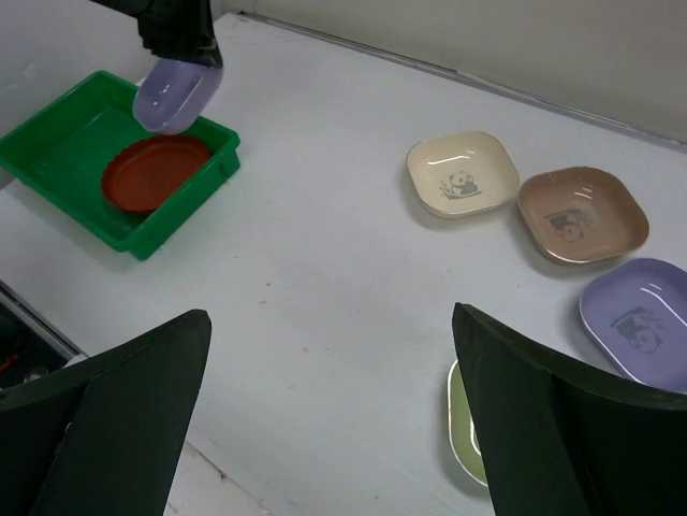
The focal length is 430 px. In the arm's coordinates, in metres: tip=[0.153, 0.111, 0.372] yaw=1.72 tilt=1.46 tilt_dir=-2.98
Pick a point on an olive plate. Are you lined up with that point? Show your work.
Olive plate: pixel (464, 425)
Going straight down, the gripper lands at: (377, 465)
Error right in the picture ≈ 0.096 m
Error up in the picture ≈ 0.037 m
Picture right, in the arm's axes = (cos(yaw), sin(yaw)) = (cos(1.72), sin(1.72)) = (-0.149, 0.989)
Picture up, in the arm's axes = (-sin(yaw), cos(yaw)) = (-0.989, -0.149)
Move = error right × picture right + error up × picture up = 0.096 × (-0.149, 0.989) + 0.037 × (-0.989, -0.149) = (-0.051, 0.089) m
New position = tip + move = (0.153, 0.111) + (-0.051, 0.089) = (0.102, 0.200) m
Length of the move = √((-0.051)² + 0.089²) = 0.103 m
Lined up (within 0.02 m)? 0.103 ≥ 0.02, so no
